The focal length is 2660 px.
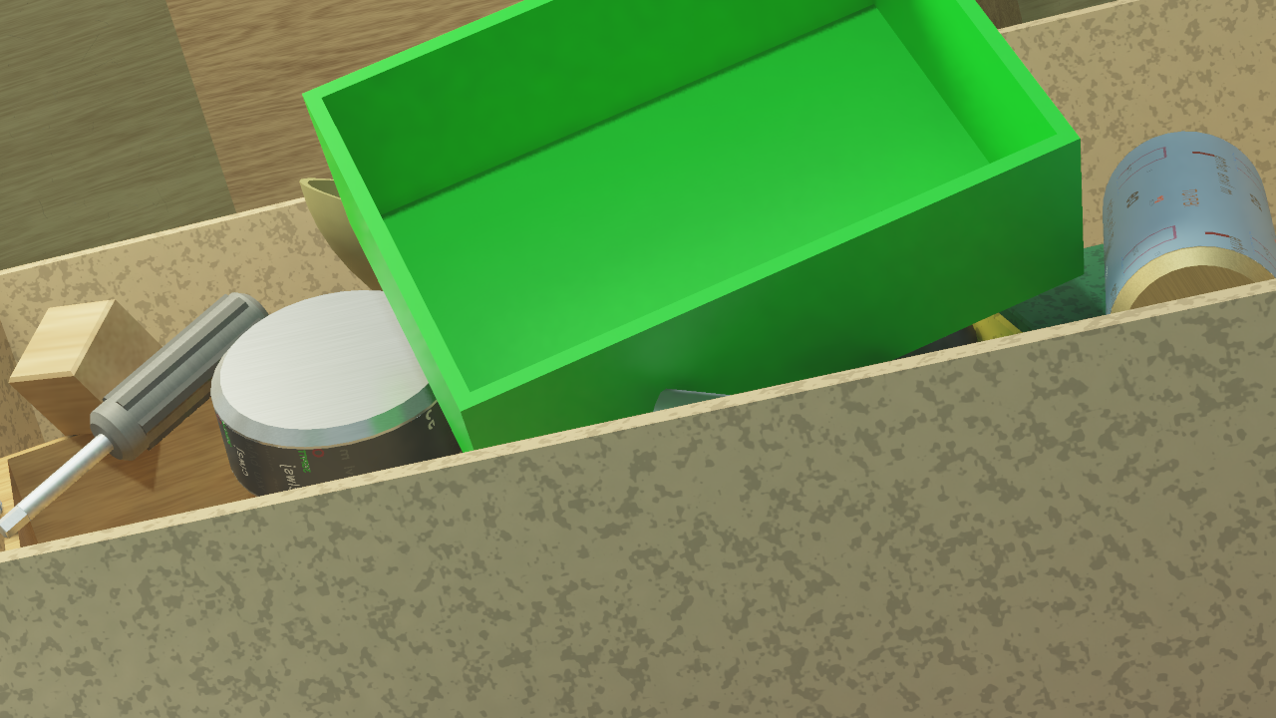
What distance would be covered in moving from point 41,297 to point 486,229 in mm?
348

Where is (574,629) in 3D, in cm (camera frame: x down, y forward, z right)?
(7.4, 72.7, -1.7)

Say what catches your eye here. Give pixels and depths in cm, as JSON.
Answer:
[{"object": "screwdriver", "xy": [150, 400], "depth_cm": 95.7}, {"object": "cube", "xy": [80, 361], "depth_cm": 101.0}]

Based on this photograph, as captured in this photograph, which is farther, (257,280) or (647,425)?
(257,280)

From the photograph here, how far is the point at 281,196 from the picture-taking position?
7.082 feet

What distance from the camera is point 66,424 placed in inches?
40.99

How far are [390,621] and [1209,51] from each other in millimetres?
463

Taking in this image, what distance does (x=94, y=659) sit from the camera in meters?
0.754

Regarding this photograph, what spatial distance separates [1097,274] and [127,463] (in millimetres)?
397

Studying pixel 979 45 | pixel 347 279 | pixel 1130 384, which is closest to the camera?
pixel 1130 384

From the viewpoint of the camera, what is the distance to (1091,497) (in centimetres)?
69.1

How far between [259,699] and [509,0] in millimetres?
1336

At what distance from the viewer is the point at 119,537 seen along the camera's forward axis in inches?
29.12

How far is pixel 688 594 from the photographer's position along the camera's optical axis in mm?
718

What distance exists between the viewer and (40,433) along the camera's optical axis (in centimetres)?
117.1

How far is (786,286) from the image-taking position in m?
0.772

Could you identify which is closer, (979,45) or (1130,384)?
(1130,384)

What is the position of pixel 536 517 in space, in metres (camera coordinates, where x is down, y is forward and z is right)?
(0.043, 0.718, -0.027)
